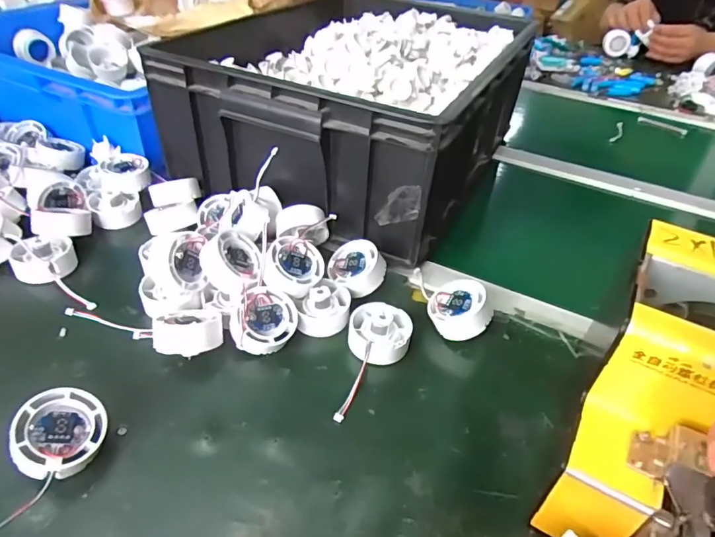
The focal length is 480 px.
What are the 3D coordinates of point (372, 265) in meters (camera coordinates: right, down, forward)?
(0.014, -0.003, 0.464)

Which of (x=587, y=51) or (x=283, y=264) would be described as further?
(x=587, y=51)

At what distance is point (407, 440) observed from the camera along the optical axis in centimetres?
36.1

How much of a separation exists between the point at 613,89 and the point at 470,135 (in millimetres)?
639

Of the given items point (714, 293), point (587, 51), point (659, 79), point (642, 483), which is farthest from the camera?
point (587, 51)

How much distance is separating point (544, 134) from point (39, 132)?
87.5 cm

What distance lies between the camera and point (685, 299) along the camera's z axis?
0.321 meters

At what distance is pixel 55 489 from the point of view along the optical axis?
31.9cm

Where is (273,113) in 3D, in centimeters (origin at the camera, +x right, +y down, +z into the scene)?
(-8.1, -14.9, 46.4)

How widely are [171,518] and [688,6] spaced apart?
1645 mm

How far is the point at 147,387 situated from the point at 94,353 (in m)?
0.066

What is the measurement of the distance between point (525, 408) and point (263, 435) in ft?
0.687

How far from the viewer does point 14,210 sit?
498 mm

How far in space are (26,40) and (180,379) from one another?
2.195ft

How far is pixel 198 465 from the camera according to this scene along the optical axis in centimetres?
33.6

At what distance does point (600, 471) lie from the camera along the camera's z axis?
269 mm

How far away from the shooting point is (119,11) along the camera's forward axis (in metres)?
0.788

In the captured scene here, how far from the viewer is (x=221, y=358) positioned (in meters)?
0.422

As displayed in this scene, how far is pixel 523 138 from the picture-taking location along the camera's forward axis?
3.238ft

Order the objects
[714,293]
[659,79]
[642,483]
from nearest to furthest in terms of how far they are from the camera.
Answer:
[642,483]
[714,293]
[659,79]

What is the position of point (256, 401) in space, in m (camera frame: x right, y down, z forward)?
(-0.082, 0.107, 0.390)

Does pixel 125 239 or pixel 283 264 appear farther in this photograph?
pixel 125 239

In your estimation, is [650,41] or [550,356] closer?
[550,356]
